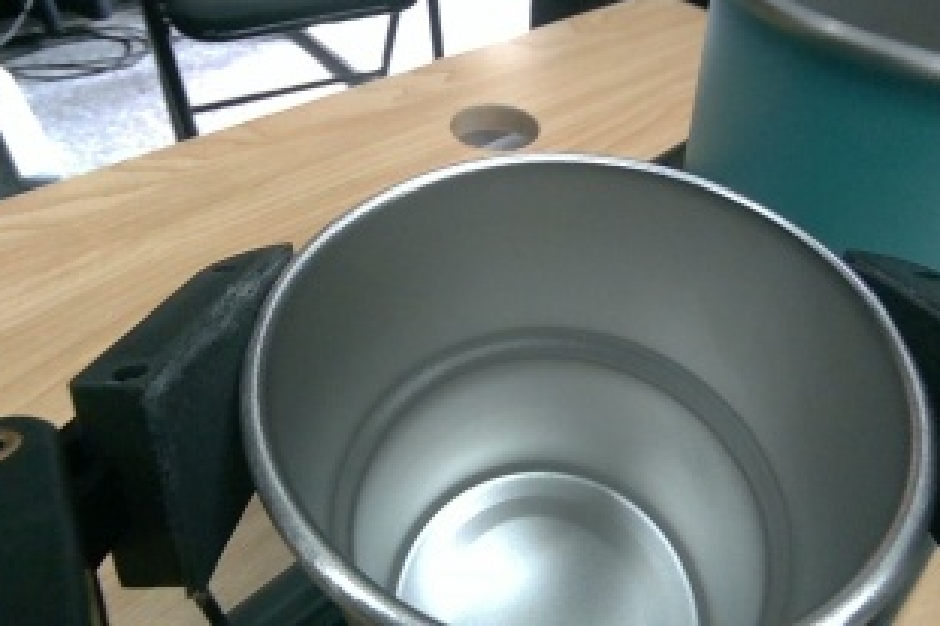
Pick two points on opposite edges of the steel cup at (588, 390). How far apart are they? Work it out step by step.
Physical size ≈ 7.5 cm
Opposite edges: (243, 390), (923, 390)
Apparent size = 923 - 243 = 680 px
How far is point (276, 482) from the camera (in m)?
0.064
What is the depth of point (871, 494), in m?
0.075
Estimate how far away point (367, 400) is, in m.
0.100
